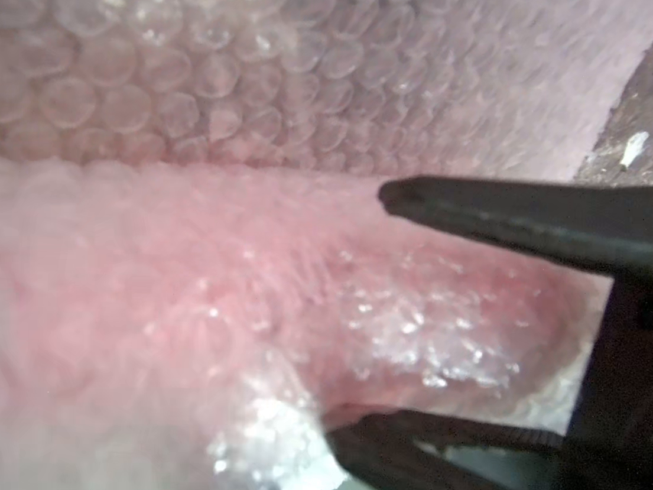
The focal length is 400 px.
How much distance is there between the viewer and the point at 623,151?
8.68 inches

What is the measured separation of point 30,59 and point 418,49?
0.296 ft

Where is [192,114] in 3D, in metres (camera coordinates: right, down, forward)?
(-0.029, -0.027, 0.083)

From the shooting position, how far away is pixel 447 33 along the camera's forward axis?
11.2 centimetres

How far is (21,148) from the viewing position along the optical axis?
6.5 cm

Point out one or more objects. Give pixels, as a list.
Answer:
- pink tube (170, 288)

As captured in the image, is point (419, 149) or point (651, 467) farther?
point (419, 149)

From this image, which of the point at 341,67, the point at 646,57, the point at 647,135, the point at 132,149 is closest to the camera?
the point at 132,149

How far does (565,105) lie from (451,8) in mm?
79

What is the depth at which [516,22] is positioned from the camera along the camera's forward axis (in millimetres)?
125

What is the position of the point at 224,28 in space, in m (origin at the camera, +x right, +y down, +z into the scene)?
(-0.020, -0.040, 0.076)

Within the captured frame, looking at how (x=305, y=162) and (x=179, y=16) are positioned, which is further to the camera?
(x=305, y=162)

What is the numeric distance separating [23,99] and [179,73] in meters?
0.029

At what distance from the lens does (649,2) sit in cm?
15.5

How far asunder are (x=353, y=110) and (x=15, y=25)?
3.09 inches

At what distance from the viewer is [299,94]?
0.097 m

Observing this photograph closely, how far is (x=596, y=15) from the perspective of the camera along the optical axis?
0.142 metres

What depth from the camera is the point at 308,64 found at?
0.304 feet
